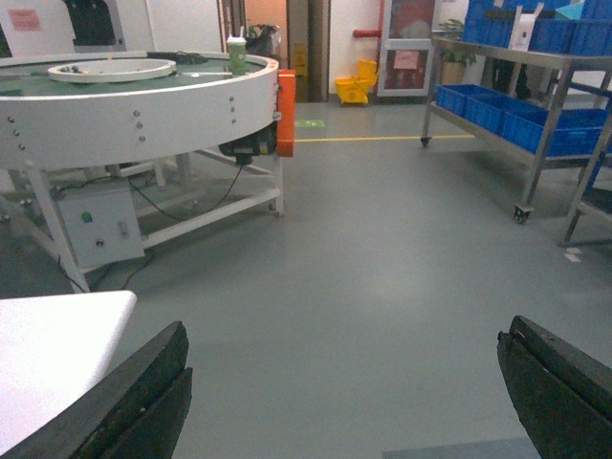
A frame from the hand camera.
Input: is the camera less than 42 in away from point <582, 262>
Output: no
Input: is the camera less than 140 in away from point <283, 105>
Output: yes
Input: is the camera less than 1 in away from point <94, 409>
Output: no
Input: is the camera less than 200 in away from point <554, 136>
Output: yes
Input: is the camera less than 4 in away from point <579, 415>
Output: yes
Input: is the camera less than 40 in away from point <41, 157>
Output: no
